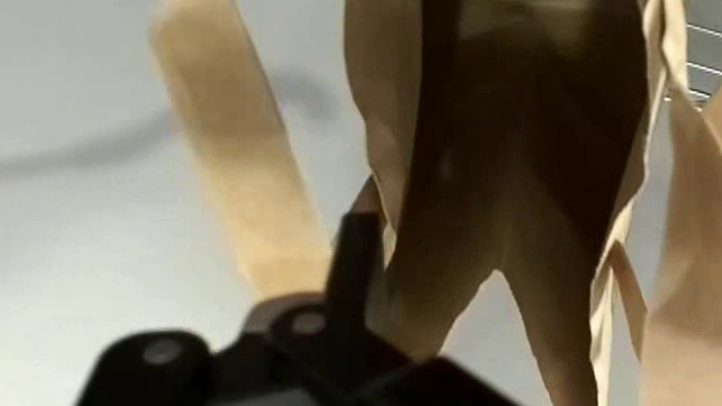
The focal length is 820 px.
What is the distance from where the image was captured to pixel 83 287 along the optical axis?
0.529 m

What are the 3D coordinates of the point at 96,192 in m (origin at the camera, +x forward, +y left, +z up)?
(0.578, 0.176, 0.008)

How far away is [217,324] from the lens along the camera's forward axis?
0.539m

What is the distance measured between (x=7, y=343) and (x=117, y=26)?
29.6cm

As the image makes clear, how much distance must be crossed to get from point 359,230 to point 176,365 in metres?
0.048

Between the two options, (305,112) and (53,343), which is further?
(305,112)

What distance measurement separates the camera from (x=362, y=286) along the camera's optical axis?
0.130 meters

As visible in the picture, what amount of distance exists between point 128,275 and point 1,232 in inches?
3.09

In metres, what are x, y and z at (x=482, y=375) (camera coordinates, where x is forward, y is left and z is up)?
(0.539, -0.080, -0.113)

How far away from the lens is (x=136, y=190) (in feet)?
1.937

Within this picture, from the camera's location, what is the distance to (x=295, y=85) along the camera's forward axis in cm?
71.6

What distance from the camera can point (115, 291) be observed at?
1.749 ft

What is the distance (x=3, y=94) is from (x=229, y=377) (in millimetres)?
549

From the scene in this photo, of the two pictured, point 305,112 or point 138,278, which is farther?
point 305,112

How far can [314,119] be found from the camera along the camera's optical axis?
0.695 metres

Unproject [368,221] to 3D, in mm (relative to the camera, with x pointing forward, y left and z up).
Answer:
(151, -2, -3)

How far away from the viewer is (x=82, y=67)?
646 millimetres

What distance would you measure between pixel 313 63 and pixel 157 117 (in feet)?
0.534

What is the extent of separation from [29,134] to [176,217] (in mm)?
114

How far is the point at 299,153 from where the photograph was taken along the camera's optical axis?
0.663 meters
